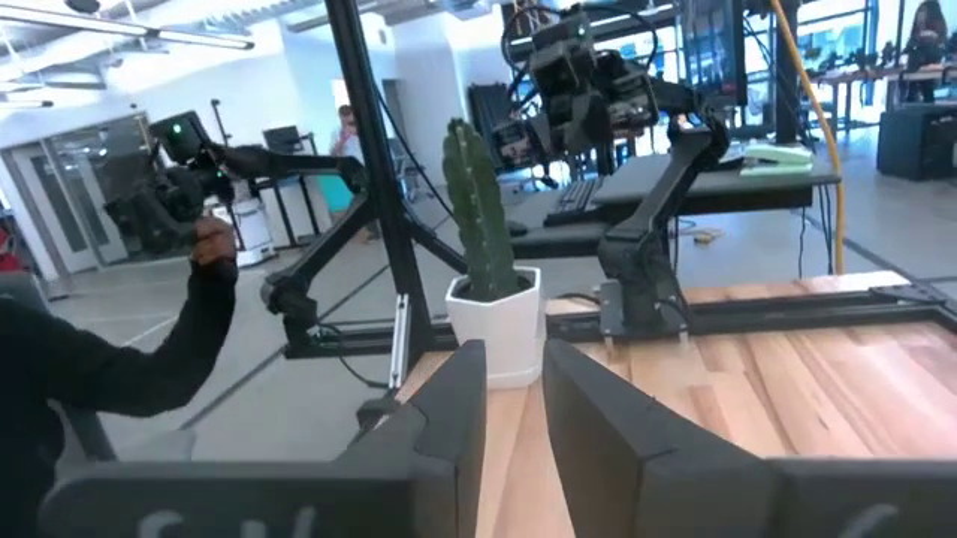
Determine whether the cactus at x=467, y=162 is narrower than 4 cm.
(a) Yes (b) No
Answer: (b)
Depth estimate for the cactus at x=467, y=162, please.
(a) 101 cm (b) 60 cm (c) 287 cm (d) 170 cm
Answer: (b)
What is the maximum extent of the cactus at x=467, y=162?
(a) 193 cm (b) 96 cm (c) 47 cm (d) 23 cm
Answer: (d)
